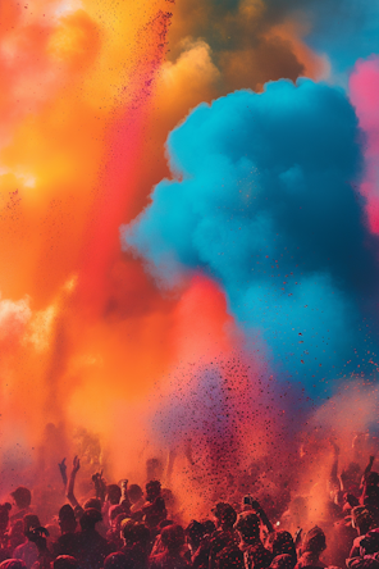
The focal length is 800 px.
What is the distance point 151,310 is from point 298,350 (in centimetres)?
484

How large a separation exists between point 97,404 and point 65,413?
0.94m

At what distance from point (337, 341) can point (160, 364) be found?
5092mm

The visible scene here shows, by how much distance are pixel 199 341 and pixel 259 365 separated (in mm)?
2117

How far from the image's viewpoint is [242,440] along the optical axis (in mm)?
20567

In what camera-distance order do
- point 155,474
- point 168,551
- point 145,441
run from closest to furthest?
point 168,551 < point 155,474 < point 145,441

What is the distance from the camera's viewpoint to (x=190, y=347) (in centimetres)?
2332

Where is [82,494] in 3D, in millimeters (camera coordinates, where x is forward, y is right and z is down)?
(19654, -2653, 5215)

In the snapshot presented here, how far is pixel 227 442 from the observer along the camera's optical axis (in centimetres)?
2048

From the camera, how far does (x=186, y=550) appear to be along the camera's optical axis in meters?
6.38

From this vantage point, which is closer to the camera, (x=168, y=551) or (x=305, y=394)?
(x=168, y=551)

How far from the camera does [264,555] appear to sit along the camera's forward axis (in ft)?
17.2

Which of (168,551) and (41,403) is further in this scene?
(41,403)

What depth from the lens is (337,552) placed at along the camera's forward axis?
27.6ft

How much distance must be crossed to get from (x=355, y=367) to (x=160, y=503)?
15731 mm

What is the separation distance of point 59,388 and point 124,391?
1.88 metres

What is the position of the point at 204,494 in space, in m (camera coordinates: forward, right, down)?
(17.81, 0.32, 4.71)

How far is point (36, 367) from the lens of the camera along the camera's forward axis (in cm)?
2287

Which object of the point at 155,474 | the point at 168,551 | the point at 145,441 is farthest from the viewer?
the point at 145,441

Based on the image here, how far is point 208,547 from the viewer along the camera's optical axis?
5.48m

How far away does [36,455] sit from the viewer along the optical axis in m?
21.7

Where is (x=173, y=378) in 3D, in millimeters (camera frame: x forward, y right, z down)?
(22596, -462, 2704)

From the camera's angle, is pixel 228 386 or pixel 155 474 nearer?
pixel 155 474
